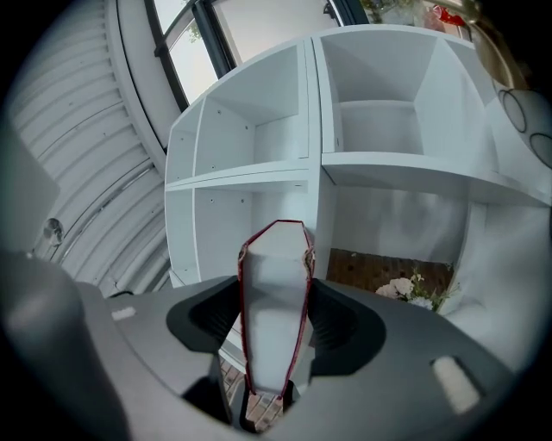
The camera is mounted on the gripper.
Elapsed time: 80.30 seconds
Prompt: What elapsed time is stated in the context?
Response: The stated elapsed time is 80.30 seconds.

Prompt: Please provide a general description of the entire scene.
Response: A wide-angle, circular view shows a gripper holding a pale object with red edges in front of a white shelving unit with open compartments. Flowers are visible in a lower compartment, and a dark-framed window stands behind the unit. A ribbed, light-coloured surface appears on the left.

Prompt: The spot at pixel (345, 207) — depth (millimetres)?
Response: Roughly 735 millimeters from the viewpoint.

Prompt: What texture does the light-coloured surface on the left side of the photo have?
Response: The surface has a ribbed texture with parallel ridges.

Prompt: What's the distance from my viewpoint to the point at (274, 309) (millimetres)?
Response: Around 80 millimeters.

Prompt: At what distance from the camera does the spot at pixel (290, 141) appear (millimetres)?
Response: The camera is 417 millimeters from the spot at pixel (290, 141).

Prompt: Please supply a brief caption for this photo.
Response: Gripper before a white shelving unit

